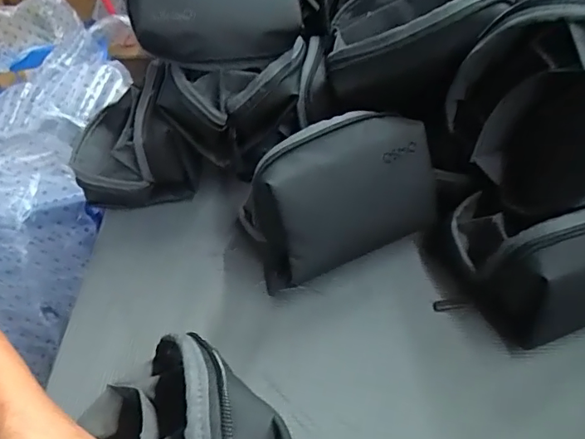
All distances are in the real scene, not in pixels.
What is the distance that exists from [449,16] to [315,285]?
25.9cm

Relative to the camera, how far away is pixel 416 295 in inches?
18.55

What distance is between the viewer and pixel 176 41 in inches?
18.20

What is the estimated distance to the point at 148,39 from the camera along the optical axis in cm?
46.1

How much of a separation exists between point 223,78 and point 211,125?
0.160 ft

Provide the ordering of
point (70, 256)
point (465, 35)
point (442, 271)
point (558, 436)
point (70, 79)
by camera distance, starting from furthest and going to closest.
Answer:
1. point (70, 79)
2. point (70, 256)
3. point (442, 271)
4. point (465, 35)
5. point (558, 436)

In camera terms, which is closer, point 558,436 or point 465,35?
point 558,436

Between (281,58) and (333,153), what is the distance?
134 mm

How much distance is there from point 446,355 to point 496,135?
0.627 feet

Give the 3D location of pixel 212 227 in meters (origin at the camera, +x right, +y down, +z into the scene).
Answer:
(-0.090, 0.009, 0.551)

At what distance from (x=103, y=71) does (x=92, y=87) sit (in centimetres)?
5.5

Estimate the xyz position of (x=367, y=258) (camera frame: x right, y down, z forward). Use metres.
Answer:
(0.070, 0.037, 0.499)

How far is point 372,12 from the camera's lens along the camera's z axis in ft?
1.70

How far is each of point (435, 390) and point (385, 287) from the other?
0.10 metres

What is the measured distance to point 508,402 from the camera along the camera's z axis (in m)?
0.41

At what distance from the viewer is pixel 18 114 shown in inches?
57.96

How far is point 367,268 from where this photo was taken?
49.3 cm

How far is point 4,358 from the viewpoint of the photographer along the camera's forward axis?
23.9cm

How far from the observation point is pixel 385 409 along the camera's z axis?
405mm

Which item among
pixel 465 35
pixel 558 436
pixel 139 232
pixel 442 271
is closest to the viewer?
pixel 558 436

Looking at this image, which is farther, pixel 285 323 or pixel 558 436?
pixel 285 323

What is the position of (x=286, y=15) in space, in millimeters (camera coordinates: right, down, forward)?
(-7, -192, 468)

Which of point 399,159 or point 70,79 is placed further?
point 70,79
